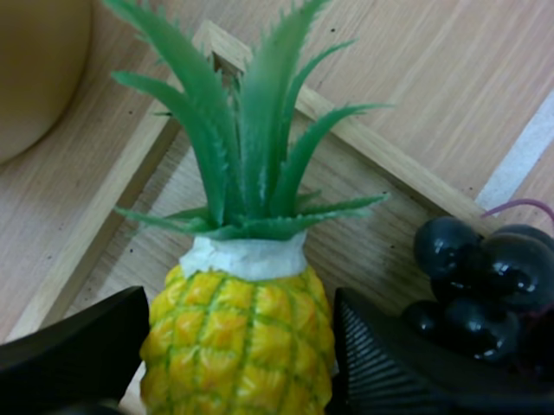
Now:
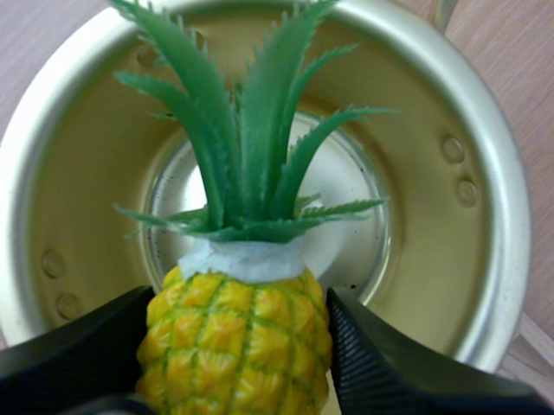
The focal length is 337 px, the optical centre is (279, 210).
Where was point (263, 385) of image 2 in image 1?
moved
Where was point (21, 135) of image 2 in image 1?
out of view
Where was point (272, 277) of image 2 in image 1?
moved
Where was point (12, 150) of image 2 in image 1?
out of view
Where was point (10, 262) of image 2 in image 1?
out of view
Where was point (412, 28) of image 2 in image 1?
out of view
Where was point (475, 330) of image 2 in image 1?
out of view
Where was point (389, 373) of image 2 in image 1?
on the gripper
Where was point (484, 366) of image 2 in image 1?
out of view
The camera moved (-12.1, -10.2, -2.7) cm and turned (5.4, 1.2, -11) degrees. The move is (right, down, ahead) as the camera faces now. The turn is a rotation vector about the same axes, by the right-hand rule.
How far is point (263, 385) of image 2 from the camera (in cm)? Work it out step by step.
Match in image 1: it moved, so can't triangulate
Depth ≈ 7.8 cm
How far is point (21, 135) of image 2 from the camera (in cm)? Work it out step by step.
Match in image 1: out of view, so can't triangulate
Depth ≈ 10.2 cm
